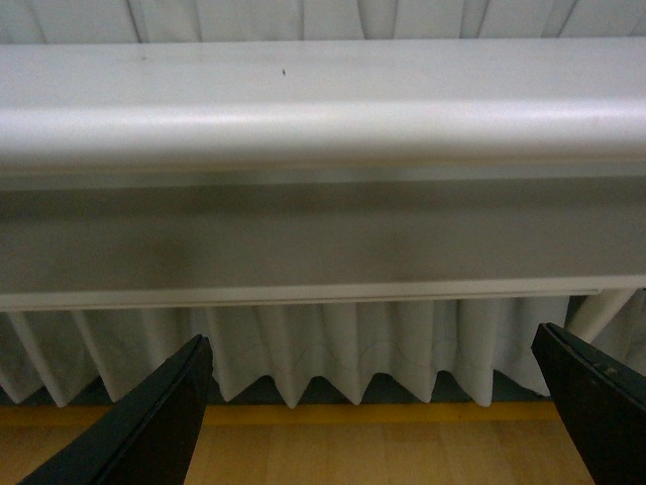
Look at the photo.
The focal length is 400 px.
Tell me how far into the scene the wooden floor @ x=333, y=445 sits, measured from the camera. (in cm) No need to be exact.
81 cm
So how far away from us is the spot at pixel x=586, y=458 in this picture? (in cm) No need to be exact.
8 cm
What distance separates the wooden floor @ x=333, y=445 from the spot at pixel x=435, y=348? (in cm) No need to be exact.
29 cm
